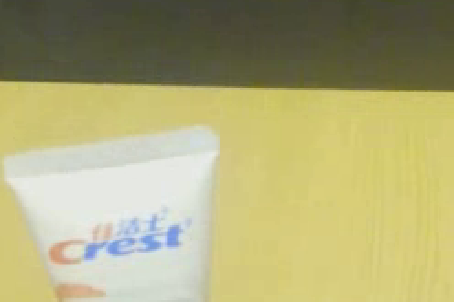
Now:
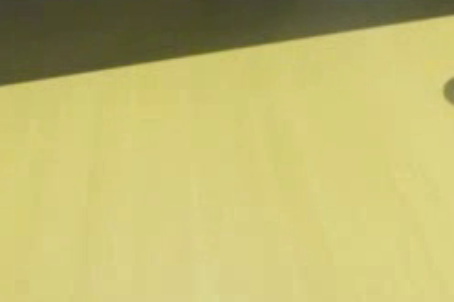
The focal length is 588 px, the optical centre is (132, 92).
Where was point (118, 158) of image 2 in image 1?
out of view
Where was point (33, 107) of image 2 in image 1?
out of view
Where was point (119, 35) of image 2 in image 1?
out of view
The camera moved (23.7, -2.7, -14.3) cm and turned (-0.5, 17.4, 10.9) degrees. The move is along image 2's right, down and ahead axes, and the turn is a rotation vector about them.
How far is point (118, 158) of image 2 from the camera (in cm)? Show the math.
Same point in image 1: out of view, so can't triangulate
Estimated depth ~ 48.4 cm
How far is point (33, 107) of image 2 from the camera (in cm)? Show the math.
Same point in image 1: out of view, so can't triangulate
Estimated depth ~ 58.7 cm
